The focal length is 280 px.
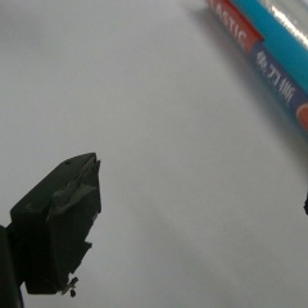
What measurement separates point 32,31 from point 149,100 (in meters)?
0.147

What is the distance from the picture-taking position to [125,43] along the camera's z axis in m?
0.276

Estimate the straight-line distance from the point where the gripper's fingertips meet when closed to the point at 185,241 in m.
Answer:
0.085

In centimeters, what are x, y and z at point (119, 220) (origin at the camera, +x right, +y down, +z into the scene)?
(-2.2, 4.4, 18.9)

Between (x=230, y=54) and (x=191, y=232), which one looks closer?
(x=191, y=232)

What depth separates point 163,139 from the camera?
0.720ft

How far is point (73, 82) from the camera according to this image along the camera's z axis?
25.2cm

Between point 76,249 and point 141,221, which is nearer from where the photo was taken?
point 76,249

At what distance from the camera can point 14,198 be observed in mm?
201

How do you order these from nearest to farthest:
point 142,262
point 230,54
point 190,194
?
point 142,262 < point 190,194 < point 230,54

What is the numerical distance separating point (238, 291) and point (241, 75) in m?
0.183

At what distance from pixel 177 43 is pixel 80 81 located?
4.03 inches

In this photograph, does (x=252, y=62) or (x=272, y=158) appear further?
(x=252, y=62)

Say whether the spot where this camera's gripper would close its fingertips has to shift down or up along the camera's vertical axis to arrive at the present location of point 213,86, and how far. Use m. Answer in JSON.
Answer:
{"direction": "up", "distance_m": 0.067}

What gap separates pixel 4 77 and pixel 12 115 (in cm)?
4.4

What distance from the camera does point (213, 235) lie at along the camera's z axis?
18.1cm

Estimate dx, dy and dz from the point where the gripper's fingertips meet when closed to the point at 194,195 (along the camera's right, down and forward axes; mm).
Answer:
(10, 23, 84)

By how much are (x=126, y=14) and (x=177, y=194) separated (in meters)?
0.208

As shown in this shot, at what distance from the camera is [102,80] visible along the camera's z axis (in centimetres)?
25.2

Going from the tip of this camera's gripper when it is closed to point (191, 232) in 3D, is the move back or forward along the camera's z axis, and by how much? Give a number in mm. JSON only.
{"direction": "forward", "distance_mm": 71}

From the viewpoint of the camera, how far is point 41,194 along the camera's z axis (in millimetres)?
74

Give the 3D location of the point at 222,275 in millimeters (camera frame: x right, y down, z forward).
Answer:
(43, 75, 169)

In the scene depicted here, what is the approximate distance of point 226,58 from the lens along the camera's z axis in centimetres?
26.4

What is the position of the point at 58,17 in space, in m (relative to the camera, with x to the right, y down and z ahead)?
(-0.098, -0.142, 0.298)

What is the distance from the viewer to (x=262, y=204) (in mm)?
189

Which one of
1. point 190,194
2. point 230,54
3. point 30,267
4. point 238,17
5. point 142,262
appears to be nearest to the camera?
point 30,267

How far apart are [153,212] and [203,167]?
0.163 ft
